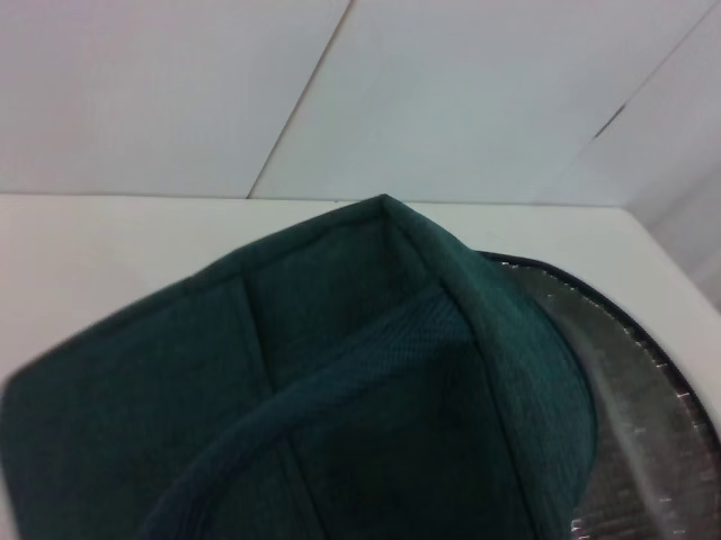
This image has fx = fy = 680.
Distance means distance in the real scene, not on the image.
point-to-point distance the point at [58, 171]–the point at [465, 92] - 31.8 centimeters
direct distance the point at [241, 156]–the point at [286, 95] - 6.1 centimeters
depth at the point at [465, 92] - 56.7 centimeters
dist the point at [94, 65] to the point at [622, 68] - 47.6 centimeters
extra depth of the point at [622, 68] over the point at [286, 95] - 16.7 centimeters
